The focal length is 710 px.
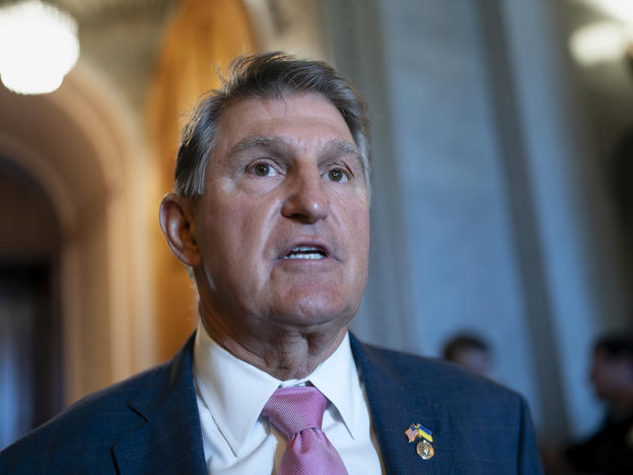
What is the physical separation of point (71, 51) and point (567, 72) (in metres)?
3.77

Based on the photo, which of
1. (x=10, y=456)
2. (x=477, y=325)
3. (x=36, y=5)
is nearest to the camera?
(x=10, y=456)

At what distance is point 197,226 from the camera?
5.71 feet

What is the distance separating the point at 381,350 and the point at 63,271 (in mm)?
6810

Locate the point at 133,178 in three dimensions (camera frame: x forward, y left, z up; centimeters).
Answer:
(658, 170, 55)

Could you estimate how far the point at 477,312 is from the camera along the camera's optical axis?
3.64 meters

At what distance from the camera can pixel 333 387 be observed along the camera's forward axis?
163 centimetres

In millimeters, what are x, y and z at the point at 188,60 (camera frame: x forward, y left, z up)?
(5475, 991, 1366)

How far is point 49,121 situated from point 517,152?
5.10 metres

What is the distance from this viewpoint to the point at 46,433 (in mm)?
1586

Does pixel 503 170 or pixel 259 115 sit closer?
pixel 259 115

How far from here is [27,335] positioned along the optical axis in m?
8.57

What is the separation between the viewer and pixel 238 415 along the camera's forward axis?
5.16 ft

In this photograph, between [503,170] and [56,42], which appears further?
[56,42]

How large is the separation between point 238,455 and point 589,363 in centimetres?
259

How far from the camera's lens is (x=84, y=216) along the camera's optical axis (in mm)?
7675

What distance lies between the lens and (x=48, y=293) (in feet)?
28.1

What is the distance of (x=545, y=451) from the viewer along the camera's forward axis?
348 cm

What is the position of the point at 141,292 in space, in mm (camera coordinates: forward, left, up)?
(6446, 1590, -502)

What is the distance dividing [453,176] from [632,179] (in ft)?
3.37

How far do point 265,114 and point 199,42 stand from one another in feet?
12.3

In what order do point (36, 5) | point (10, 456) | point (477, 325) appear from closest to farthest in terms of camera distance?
point (10, 456) < point (477, 325) < point (36, 5)

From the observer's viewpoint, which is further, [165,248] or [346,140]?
[165,248]
